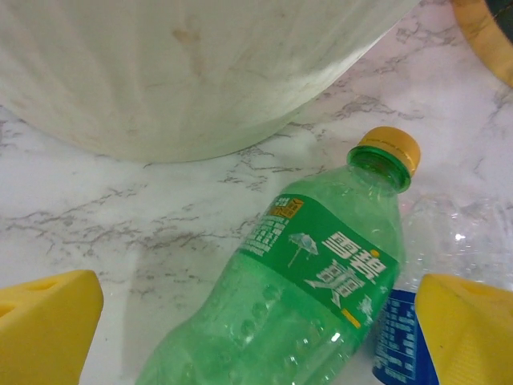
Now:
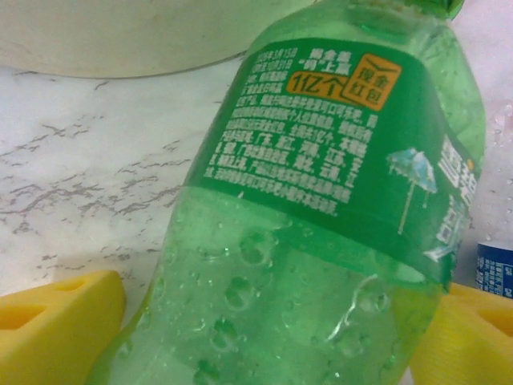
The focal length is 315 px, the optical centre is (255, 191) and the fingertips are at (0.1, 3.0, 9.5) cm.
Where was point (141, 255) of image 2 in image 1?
[161, 277]
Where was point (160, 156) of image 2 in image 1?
[180, 213]
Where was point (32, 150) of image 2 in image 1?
[100, 204]
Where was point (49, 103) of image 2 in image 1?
[114, 174]
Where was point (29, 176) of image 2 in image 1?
[96, 220]
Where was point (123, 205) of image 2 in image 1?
[153, 244]
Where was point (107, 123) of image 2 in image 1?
[148, 190]
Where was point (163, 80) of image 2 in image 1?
[186, 165]
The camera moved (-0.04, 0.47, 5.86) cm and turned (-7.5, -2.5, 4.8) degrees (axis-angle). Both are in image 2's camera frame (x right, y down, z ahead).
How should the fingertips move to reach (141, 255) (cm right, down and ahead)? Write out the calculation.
In image 1: (161, 277)
Lens distortion: small
Without the rotation = (161, 277) rotated by (7.5, 2.5, -4.8) degrees = (184, 240)
Parallax in x = 184 - 141 = 43 px
Pixels from centre = 184 - 255 = -71 px
Depth = (focal length * move right - pixels from centre * move ahead) / parallax = (315 * (-0.04) - (-71) * 5.86) / 43 = (-12.6 - (-416.06)) / 43 = 403.46 / 43 = 9.4 cm
Right of the camera = (x - centre x) * depth / focal length = (141 - 255) * 9.4 / 315 = -3.4 cm
Down from the camera = (y - centre y) * depth / focal length = (255 - 191) * 9.4 / 315 = 1.9 cm
Offset = (right, down, depth) - fingertips = (-3.4, 1.9, 9.4) - (0.1, 3.0, 9.5) = (-3.5, -1.1, -0.1) cm
If I closed now, would that point be between the fingertips? maybe
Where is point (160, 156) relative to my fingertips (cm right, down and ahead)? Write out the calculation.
In image 1: (180, 213)
Lens distortion: small
Without the rotation = (180, 213) rotated by (7.5, 2.5, -4.8) degrees = (195, 177)
Parallax in x = 195 - 160 = 35 px
Pixels from centre = 195 - 255 = -60 px
Depth = (focal length * move right - pixels from centre * move ahead) / parallax = (315 * (-0.04) - (-60) * 5.86) / 35 = (-12.6 - (-351.6)) / 35 = 339 / 35 = 9.7 cm
Right of the camera = (x - centre x) * depth / focal length = (160 - 255) * 9.7 / 315 = -2.9 cm
Down from the camera = (y - centre y) * depth / focal length = (156 - 191) * 9.7 / 315 = -1.1 cm
Offset = (right, down, depth) - fingertips = (-2.9, -1.1, 9.7) - (0.1, 3.0, 9.5) = (-3.0, -4.1, 0.2) cm
If I closed now, would that point be between the fingertips? no
